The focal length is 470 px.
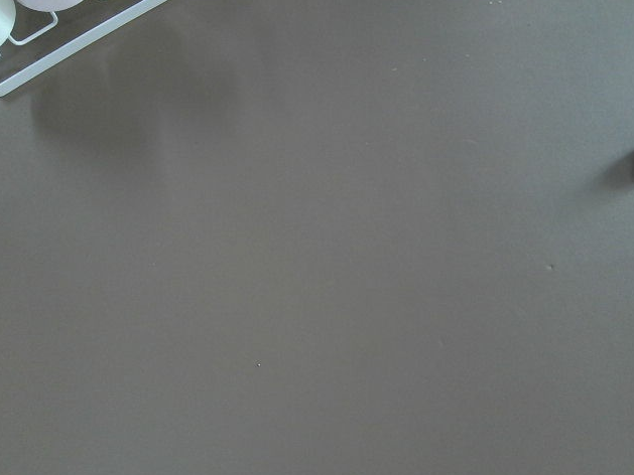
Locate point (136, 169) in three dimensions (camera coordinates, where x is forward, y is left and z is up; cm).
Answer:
(42.7, 16.4, 6.2)

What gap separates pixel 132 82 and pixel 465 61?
1.050 feet

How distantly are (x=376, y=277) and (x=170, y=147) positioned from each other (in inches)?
8.77

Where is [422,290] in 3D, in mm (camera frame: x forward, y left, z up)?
(424, -96, -48)

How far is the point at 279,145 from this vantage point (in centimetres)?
43.8

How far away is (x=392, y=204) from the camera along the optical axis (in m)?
0.43

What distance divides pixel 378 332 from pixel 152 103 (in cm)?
29.6

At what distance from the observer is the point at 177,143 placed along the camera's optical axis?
0.43m

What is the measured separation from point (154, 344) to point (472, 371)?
0.28 metres

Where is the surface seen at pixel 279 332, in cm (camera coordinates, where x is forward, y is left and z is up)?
(41.1, 3.3, -8.4)

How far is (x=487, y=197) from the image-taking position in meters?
0.44

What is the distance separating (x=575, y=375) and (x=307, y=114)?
34.1cm

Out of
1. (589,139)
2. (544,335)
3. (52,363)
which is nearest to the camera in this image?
(52,363)

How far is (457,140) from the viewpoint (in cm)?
44.8

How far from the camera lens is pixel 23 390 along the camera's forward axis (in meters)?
0.39

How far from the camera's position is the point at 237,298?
414 mm

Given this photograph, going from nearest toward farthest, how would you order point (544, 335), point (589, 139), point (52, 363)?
point (52, 363) < point (544, 335) < point (589, 139)

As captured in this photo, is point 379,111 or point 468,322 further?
point 379,111

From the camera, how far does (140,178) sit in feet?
1.40

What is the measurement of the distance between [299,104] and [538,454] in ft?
1.25

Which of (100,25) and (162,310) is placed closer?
(162,310)

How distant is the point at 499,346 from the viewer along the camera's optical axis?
1.375 ft

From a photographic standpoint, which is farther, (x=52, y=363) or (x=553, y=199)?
(x=553, y=199)
